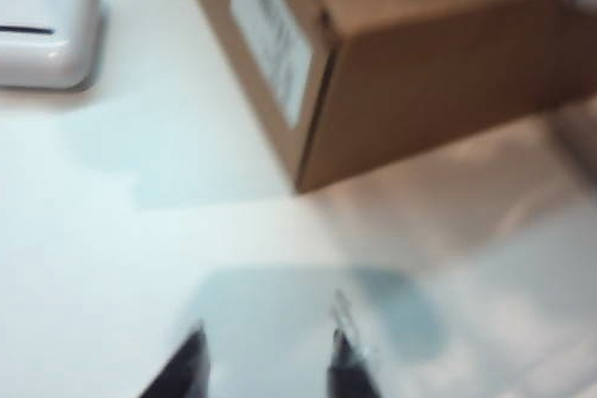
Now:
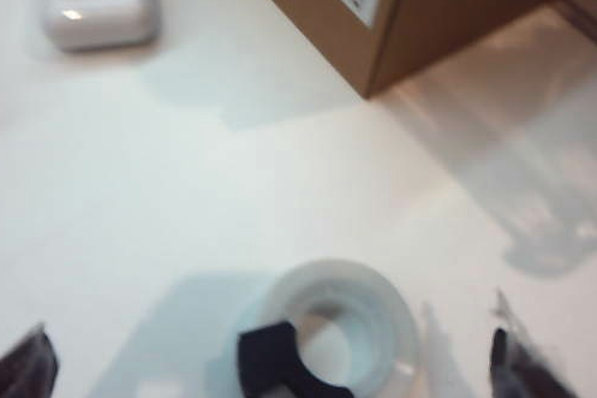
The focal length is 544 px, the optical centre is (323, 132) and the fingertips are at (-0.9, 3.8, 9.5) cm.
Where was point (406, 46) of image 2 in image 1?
[335, 152]
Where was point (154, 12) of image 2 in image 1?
[89, 59]
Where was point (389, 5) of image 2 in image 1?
[310, 113]
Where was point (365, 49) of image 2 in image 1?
[293, 148]
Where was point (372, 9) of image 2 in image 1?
[296, 112]
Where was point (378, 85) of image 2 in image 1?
[312, 184]
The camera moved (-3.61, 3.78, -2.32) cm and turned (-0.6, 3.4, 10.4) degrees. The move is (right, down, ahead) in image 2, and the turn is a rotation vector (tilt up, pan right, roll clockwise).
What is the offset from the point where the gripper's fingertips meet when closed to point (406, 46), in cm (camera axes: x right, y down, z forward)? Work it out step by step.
Match in image 1: (335, 152)
Lens distortion: small
Corrected for the turn = (335, 152) rotated by (0.6, -3.4, -10.4) degrees = (306, 147)
Disparity in y = 147 - 46 = 101 px
Pixels from centre = 147 - 132 = 15 px
Depth = (focal length * move down - pixels from centre * move ahead) / disparity = (544 * 3.78 - 15 * (-2.32)) / 101 = (2056.32 - (-34.8)) / 101 = 2091.12 / 101 = 20.7 cm
Right of the camera = (x - centre x) * depth / focal length = (406 - 323) * 20.7 / 544 = 3.2 cm
Down from the camera = (y - centre y) * depth / focal length = (46 - 132) * 20.7 / 544 = -3.3 cm
From the fingertips = (right, down, depth) - fingertips = (3.2, -3.3, 20.7) - (-0.9, 3.8, 9.5) = (4.1, -7.1, 11.2) cm
Is that point where the fingertips would close? no
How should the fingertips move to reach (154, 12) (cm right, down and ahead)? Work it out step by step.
Match in image 1: (89, 59)
Lens distortion: small
Corrected for the turn = (89, 59) rotated by (0.6, -3.4, -10.4) degrees = (39, 99)
Disparity in x = 39 - 154 = -115 px
Pixels from centre = 39 - 323 = -284 px
Depth = (focal length * move right - pixels from centre * move ahead) / disparity = (544 * (-3.61) - (-284) * (-2.32)) / (-115) = (-1963.84 - 658.88) / (-115) = -2622.72 / (-115) = 22.8 cm
Right of the camera = (x - centre x) * depth / focal length = (154 - 323) * 22.8 / 544 = -7.1 cm
Down from the camera = (y - centre y) * depth / focal length = (12 - 132) * 22.8 / 544 = -5.0 cm
From the fingertips = (right, down, depth) - fingertips = (-7.1, -5.0, 22.8) - (-0.9, 3.8, 9.5) = (-6.2, -8.8, 13.3) cm
Is that point where the fingertips would close? no
